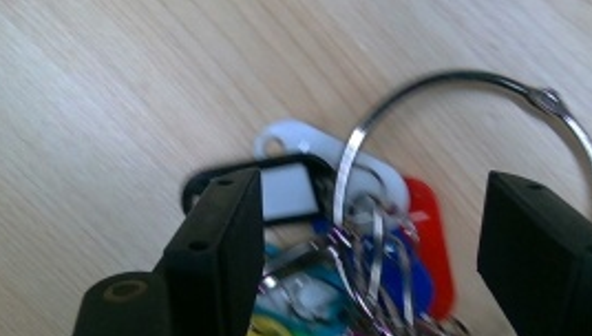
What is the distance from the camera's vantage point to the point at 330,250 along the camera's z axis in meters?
0.128

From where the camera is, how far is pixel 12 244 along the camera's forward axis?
0.512 ft

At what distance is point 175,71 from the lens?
0.487 ft

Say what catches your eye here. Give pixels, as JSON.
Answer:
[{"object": "large wire ring", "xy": [467, 76]}]

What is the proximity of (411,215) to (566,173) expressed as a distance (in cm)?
5.1

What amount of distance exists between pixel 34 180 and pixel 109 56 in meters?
0.045

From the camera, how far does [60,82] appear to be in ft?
0.495

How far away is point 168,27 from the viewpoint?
14.7 centimetres

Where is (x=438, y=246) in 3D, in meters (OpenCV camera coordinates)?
(0.043, 0.024, 0.141)

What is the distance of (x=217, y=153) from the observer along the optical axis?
150 mm

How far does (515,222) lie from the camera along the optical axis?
0.086 meters

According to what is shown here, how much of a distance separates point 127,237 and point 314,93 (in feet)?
0.241

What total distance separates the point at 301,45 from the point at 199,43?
0.030 meters

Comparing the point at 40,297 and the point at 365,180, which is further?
the point at 40,297

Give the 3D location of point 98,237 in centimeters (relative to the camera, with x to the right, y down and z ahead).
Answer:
(-6.1, 2.2, 15.4)

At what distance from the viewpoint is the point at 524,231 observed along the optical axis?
0.083 m

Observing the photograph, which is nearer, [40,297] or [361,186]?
[361,186]
